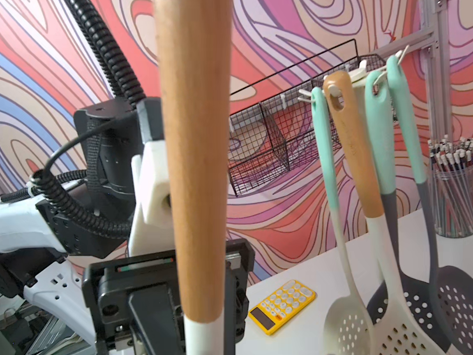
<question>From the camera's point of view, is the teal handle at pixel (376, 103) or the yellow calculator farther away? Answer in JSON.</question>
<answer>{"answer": "yellow calculator"}</answer>
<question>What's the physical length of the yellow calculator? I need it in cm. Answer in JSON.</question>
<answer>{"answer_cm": 13.8}</answer>
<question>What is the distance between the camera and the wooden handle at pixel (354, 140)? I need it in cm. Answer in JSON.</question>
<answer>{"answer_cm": 23.7}</answer>
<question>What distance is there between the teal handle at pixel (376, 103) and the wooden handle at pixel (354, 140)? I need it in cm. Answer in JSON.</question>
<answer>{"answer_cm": 3.1}</answer>
